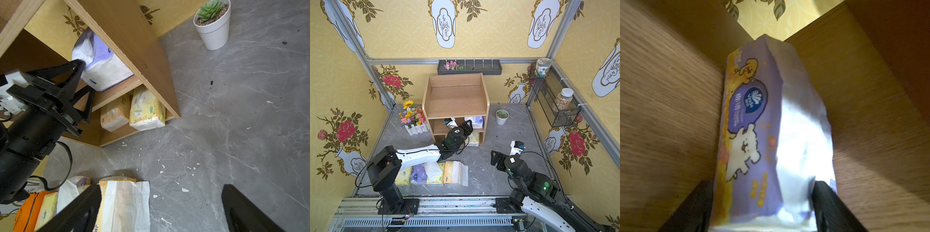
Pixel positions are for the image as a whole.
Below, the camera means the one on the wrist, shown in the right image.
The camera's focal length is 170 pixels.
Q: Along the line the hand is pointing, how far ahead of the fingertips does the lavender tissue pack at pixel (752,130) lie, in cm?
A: 2.2
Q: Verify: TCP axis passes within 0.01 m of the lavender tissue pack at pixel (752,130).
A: nope
